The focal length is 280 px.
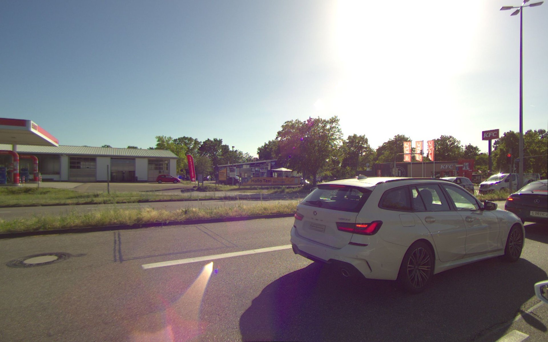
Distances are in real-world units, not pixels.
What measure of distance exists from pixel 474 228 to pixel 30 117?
34.3 m

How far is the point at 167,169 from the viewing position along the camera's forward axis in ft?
179

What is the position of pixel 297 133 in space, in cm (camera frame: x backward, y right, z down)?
(-3044, 235, -414)

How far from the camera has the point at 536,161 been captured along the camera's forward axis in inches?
2549

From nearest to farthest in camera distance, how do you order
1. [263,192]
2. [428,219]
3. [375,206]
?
[375,206] → [428,219] → [263,192]

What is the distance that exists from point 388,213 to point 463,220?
1525 millimetres

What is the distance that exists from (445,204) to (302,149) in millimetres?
26064

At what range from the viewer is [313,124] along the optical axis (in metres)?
34.1

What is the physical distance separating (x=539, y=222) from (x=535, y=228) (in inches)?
67.0

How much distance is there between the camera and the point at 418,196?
12.8 ft

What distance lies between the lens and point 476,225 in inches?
171

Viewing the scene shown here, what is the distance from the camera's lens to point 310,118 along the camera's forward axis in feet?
104

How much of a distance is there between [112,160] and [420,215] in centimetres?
5573

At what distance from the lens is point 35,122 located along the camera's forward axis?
28099 millimetres

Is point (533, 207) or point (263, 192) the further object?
point (263, 192)

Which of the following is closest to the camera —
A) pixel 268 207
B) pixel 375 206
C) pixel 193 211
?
pixel 375 206

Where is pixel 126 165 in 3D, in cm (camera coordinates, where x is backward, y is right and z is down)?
(-5101, -2727, -129)

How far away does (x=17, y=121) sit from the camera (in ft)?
84.2

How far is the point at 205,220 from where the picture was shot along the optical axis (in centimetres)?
859

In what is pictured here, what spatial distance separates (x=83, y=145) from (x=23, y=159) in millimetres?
10932

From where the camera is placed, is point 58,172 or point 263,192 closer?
point 263,192

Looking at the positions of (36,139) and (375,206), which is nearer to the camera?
(375,206)

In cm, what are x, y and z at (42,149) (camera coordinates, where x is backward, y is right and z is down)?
(-4464, -3719, -357)
